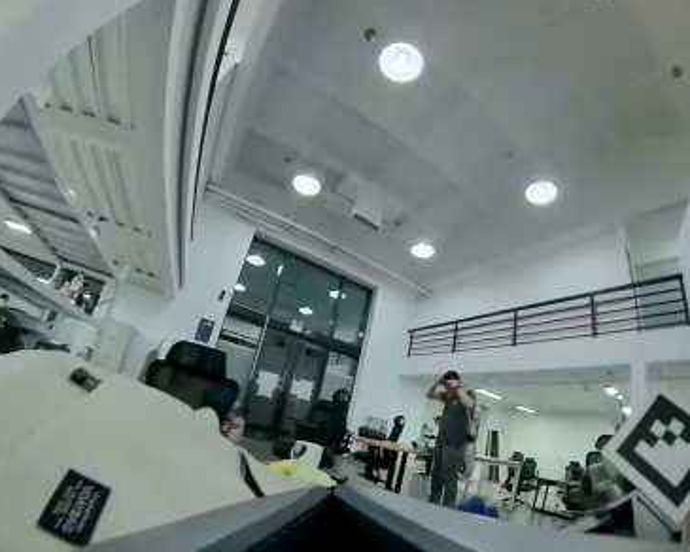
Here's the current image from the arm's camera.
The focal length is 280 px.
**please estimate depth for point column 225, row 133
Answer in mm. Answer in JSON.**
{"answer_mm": 4808}

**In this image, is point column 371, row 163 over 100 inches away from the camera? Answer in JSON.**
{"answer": true}

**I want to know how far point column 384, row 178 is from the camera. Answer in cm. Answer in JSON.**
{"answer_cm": 614.8}

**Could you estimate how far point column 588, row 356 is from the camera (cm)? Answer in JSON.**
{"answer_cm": 369.0}

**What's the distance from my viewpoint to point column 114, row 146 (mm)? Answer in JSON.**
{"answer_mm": 1845}

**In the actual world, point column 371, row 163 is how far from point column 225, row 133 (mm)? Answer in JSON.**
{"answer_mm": 2837}

